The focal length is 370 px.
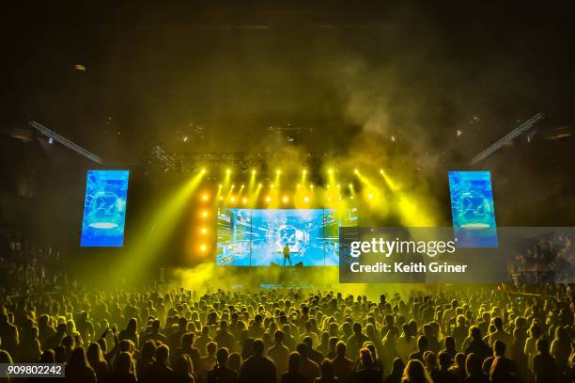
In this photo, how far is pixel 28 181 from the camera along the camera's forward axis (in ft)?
63.7

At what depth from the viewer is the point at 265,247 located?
21.5 meters

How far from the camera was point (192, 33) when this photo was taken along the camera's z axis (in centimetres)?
836

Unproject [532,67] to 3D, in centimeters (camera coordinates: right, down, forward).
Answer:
(630, -319, 943)

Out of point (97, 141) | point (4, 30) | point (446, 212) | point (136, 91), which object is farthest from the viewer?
point (446, 212)

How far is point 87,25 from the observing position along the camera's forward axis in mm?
8078

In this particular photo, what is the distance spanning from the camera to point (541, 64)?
9250 mm

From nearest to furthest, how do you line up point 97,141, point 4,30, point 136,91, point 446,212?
point 4,30
point 136,91
point 97,141
point 446,212

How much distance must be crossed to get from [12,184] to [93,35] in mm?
14421

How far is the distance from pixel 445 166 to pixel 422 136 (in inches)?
182

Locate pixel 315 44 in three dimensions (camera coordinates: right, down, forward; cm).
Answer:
(67, -353, 881)

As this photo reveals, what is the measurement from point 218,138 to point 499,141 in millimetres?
12353

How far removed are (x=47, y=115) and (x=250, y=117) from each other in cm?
728

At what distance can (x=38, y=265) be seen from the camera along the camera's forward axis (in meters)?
18.1

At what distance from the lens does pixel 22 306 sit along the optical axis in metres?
10.0

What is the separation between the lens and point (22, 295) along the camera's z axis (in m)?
13.3

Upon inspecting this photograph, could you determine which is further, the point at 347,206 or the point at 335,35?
the point at 347,206

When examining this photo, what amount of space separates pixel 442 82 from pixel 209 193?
1551 cm

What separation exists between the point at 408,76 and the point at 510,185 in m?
13.6

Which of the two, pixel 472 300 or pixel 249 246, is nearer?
pixel 472 300

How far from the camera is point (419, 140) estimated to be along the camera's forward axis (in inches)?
627

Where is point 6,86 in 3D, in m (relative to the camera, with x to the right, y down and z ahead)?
(-8.02, -3.00, 10.45)

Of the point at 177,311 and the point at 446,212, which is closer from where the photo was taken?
the point at 177,311
